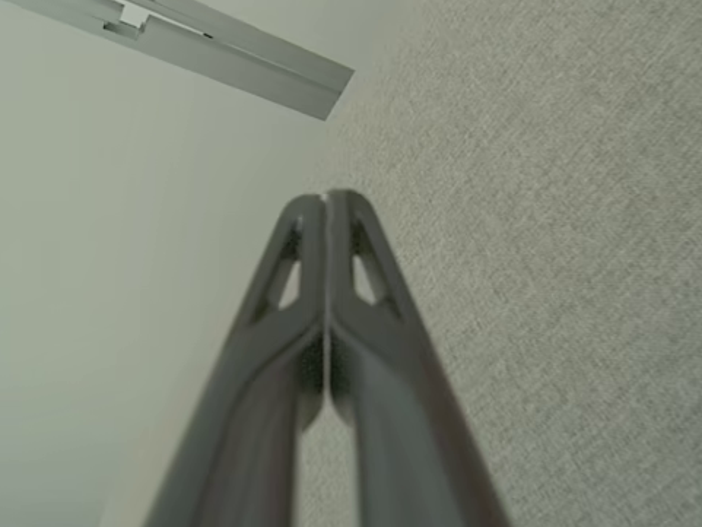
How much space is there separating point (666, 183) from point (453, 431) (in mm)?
149

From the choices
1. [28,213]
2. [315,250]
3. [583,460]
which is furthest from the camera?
[28,213]

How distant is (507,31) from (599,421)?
15.5cm

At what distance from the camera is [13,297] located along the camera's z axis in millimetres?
949

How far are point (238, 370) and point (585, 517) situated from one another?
147 millimetres

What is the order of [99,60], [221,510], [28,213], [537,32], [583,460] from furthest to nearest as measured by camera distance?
[28,213], [99,60], [537,32], [583,460], [221,510]

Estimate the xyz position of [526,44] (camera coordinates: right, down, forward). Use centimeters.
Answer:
(6.6, -8.2, 26.6)

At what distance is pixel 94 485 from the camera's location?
125.7 cm

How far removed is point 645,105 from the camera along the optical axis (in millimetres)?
206

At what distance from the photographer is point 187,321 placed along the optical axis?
1.013 m

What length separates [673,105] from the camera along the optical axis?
0.648 ft

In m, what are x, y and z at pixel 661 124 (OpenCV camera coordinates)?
(0.085, -0.038, 0.199)

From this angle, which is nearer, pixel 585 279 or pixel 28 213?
pixel 585 279

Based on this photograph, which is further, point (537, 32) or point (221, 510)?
point (537, 32)

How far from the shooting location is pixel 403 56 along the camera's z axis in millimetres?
371

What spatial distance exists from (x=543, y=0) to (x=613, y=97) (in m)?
0.066

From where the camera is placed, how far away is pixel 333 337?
0.083 metres

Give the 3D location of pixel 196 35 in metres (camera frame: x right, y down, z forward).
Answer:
(-0.162, -0.239, 0.725)

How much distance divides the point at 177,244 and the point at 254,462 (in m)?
0.878

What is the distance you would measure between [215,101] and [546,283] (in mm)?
624

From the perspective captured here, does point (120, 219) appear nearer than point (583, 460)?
No

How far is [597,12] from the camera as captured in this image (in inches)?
9.20

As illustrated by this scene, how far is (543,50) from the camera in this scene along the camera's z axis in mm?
255
